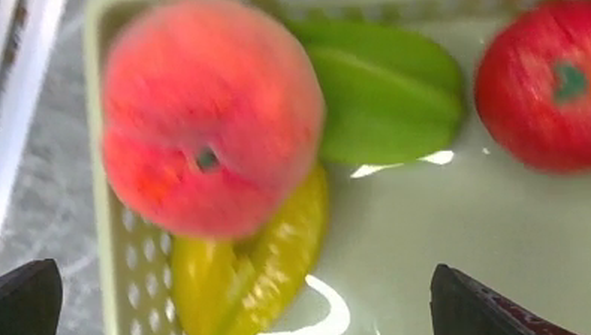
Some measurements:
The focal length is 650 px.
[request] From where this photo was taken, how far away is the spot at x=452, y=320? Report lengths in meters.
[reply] 0.131m
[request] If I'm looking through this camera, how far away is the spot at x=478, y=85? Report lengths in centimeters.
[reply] 24.5cm
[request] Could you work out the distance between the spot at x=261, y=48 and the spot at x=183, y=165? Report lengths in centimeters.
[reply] 4.3cm
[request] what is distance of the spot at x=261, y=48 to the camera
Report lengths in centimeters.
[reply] 19.3cm
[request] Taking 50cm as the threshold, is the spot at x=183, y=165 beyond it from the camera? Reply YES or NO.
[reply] NO
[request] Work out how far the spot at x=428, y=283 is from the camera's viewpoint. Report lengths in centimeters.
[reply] 29.0cm
